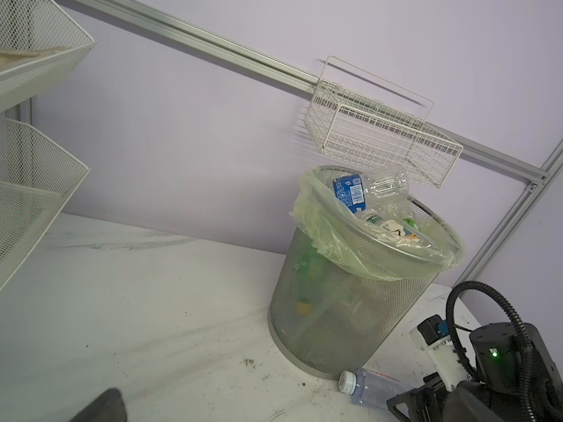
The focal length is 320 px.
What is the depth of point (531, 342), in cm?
35.2
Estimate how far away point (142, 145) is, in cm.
64.6
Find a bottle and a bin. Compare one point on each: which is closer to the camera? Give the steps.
Bottle: at (369, 386), depth ≈ 52.3 cm
Bin: at (350, 282), depth ≈ 45.2 cm
Comparison: 45.2 < 52.3
Closer: bin
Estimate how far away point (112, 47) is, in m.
0.55
